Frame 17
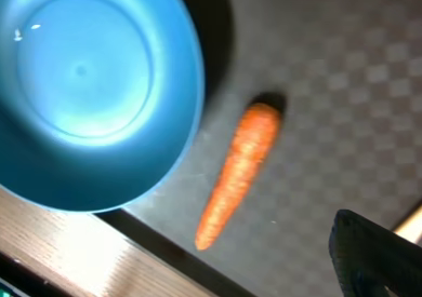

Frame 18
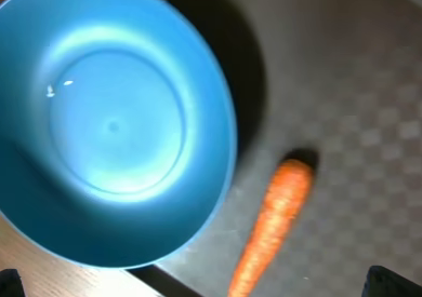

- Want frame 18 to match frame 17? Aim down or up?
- Down
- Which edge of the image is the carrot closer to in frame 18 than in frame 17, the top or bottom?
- Bottom
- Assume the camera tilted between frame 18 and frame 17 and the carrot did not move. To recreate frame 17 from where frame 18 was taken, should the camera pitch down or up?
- Down
